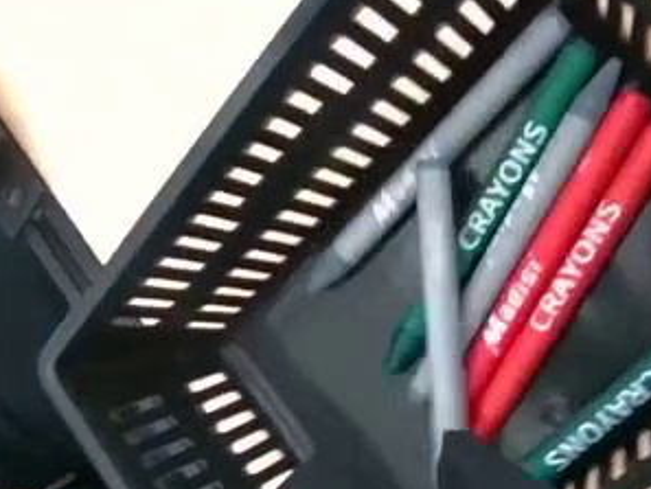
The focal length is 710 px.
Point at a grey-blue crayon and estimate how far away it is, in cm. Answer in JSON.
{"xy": [544, 36], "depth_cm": 15.7}
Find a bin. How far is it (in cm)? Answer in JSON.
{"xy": [218, 384], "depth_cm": 19.6}
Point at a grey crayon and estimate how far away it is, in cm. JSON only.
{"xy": [437, 191], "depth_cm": 16.5}
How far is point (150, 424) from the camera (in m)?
0.176
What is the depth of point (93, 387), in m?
0.171
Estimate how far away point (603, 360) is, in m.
0.160
